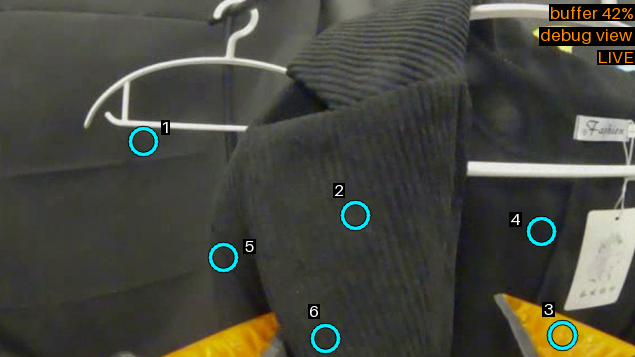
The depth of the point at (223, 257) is 172 mm.
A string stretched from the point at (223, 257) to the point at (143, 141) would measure 805 mm.
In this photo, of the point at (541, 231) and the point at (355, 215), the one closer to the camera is the point at (355, 215).
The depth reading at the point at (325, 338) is 118 mm.
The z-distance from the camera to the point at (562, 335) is 91 mm.
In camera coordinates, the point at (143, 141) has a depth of 848 mm.
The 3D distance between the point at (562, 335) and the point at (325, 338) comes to 85 mm.
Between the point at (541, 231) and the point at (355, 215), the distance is 159 mm.
